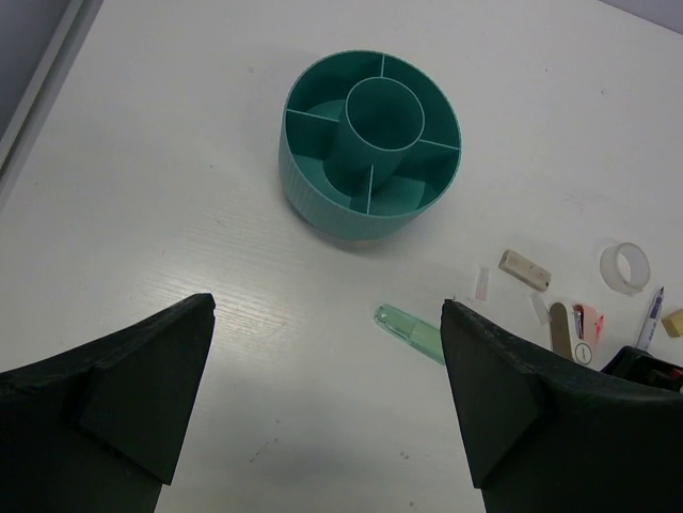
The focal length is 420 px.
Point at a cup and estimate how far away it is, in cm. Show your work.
Position in the image: (320, 203)
Opposite edges: (370, 51), (370, 241)
Apparent size = 241 - 51 = 190 px
Real size ≈ 16.0 cm
Distance from the camera = focal length × real size / apparent size = 420 × 16.0 / 190 = 35.4 cm
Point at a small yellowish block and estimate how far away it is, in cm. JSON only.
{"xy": [672, 321], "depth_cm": 45.7}
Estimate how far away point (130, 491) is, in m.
0.094
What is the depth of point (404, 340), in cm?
39.4
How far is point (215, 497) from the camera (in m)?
0.337
